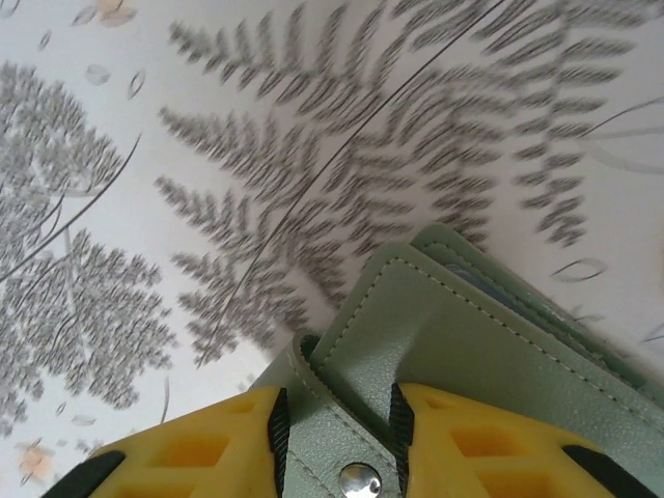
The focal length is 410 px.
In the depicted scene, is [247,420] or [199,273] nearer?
[247,420]

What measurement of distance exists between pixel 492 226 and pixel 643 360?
0.144 feet

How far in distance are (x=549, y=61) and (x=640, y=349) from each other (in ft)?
0.211

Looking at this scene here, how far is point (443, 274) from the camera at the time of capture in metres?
0.085

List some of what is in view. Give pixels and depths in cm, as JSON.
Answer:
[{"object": "card holder", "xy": [488, 353], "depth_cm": 8.4}]

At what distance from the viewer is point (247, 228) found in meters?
0.105

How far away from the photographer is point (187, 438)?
7.0cm

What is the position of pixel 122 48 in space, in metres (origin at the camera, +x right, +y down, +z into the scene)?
(-0.055, -0.052, 0.103)

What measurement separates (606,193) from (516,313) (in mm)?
31

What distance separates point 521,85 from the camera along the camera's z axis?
8.2 centimetres

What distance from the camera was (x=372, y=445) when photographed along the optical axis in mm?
90

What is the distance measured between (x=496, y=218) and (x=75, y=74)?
11.5 cm

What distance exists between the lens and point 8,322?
137 millimetres

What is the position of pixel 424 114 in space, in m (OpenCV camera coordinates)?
(0.020, -0.029, 0.088)

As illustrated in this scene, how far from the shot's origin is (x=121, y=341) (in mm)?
126

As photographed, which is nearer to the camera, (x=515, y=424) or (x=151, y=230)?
(x=515, y=424)

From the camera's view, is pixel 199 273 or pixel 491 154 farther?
pixel 199 273

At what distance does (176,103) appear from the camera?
10.3 centimetres
